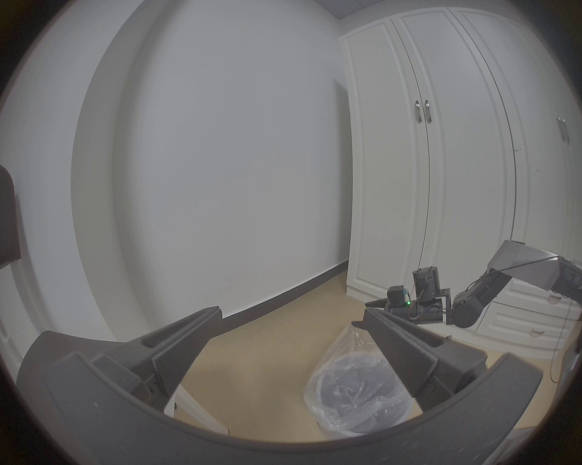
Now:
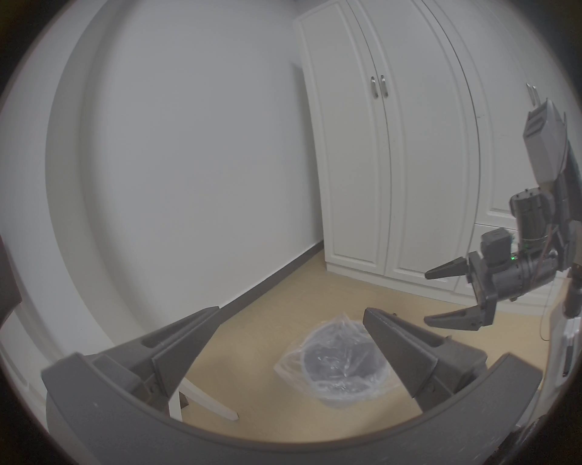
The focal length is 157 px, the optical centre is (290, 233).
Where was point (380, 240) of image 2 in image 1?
[408, 270]
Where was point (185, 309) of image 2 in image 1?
[194, 309]
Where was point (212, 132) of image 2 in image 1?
[254, 136]
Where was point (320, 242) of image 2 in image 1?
[344, 263]
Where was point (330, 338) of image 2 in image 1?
[349, 368]
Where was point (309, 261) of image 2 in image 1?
[329, 282]
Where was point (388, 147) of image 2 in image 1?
[427, 174]
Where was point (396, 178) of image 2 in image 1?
[433, 207]
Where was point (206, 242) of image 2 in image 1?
[230, 245]
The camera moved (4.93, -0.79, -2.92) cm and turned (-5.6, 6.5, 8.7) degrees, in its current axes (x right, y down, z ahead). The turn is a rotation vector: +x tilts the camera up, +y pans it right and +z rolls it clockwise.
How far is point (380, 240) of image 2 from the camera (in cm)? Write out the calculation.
In image 1: (408, 270)
Lens distortion: too large to triangulate
Depth by eye ≈ 75.0 cm
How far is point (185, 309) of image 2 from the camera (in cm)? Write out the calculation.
In image 1: (194, 309)
Lens distortion: too large to triangulate
Depth by eye ≈ 59.5 cm
